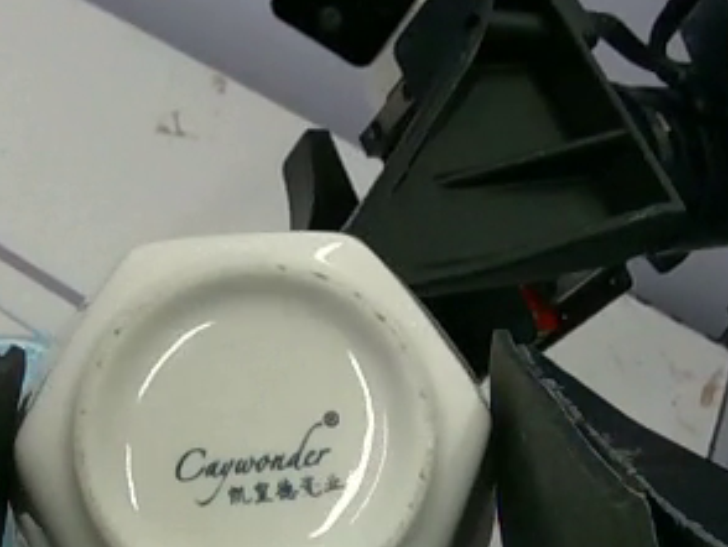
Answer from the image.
Give the depth of point x=323, y=280 relative to the camera. Give it in inches. Digits only. 4.9
I want to know how far point x=13, y=50 is from the camera. Give it in inches. Digits only. 29.4
Where along the depth axis is point x=687, y=543, counting from the camera? Give it in inches. Digits only. 3.1
What is the distance between the camera and point x=97, y=478? Give it in inches. Digits only. 4.6
Check which of point x=684, y=18 and point x=702, y=461 is farther from the camera. point x=684, y=18
